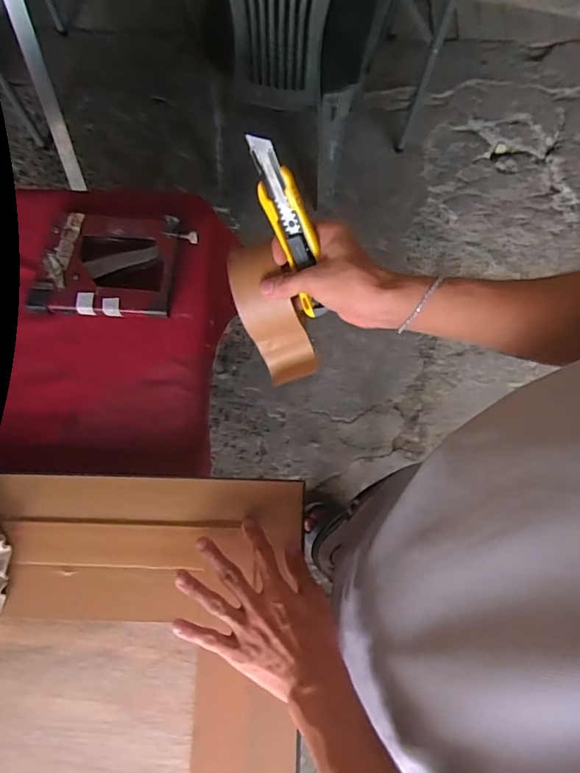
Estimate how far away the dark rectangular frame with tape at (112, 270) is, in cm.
56.8
